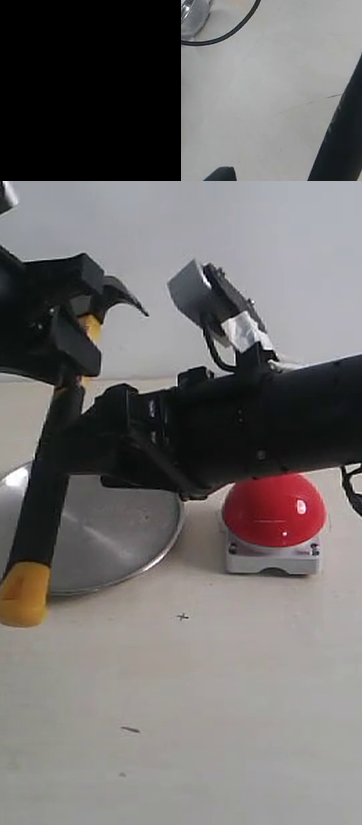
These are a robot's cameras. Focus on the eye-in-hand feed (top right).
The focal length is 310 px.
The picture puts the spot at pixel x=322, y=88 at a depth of 45 cm.
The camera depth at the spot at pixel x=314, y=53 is 51 cm.
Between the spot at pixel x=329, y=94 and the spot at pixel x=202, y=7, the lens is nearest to the spot at pixel x=329, y=94.
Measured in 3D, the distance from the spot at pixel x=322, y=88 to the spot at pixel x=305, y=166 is 11 cm.
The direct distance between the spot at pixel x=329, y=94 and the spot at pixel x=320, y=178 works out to 31 cm.
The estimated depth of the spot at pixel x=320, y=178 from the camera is 13 cm.
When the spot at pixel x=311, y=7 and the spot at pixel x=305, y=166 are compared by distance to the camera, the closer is the spot at pixel x=305, y=166.
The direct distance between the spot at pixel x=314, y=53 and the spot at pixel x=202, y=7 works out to 70 cm.
